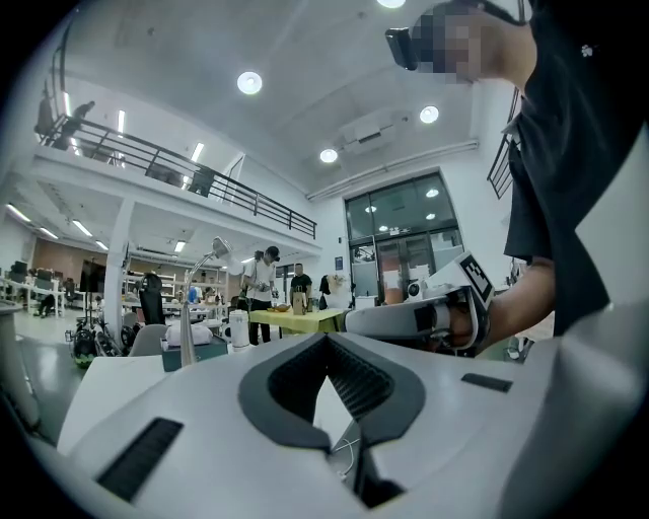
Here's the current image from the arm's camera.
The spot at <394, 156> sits 419.6 cm from the camera.
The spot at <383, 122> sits 318.9 cm from the camera.
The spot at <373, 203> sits 509.7 cm from the camera.
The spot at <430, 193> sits 408.1 cm from the camera.
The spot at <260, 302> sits 225.2 cm from the camera.
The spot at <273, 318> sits 169.2 cm from the camera.
